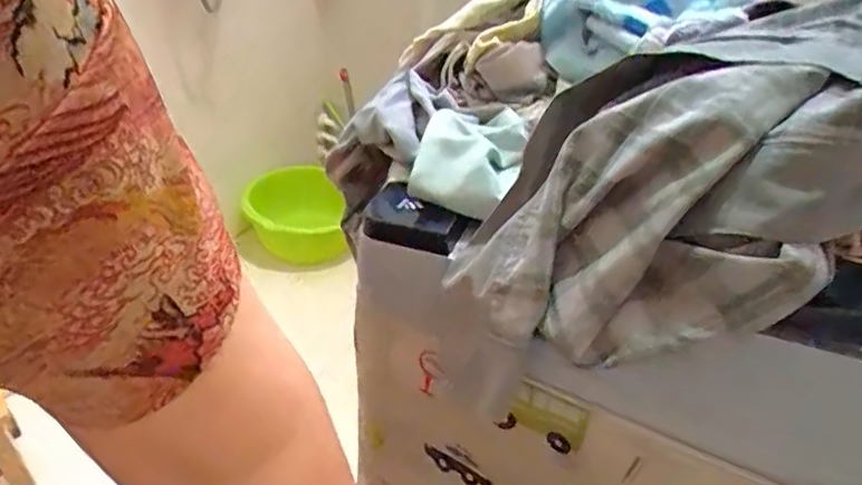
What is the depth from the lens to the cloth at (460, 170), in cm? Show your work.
Edges: (507, 107), (468, 217)
Real size parallel to the image plane ≈ 10.2 cm
Size in pixels = √((507 − 468)² + (217 − 107)²) = 117 px
Focal length ≈ 620 px
Depth = focal length × real size ÷ size in pixels = 620 × 10.2 ÷ 117 = 54.1 cm
